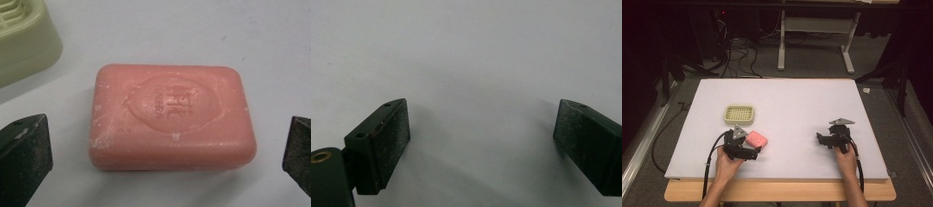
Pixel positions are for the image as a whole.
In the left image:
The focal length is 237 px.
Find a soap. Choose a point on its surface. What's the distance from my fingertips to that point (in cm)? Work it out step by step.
Where the fingertips would meet: pixel (164, 122), depth ≈ 11.2 cm
Soap: pixel (172, 118), depth ≈ 10.6 cm
Forward = object depth − fingertip depth = 10.6 − 11.2 = -0.6 cm
Right of the fingertips ≈ 0.3 cm
Down from the fingertips ≈ -0.2 cm
Straight-line distance = √(forward² + right² + down²) = √((-0.6)² + 0.3² + (-0.2)²) = 0.7 cm
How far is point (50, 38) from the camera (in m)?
0.14
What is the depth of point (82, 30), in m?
0.17
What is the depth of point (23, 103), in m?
0.14
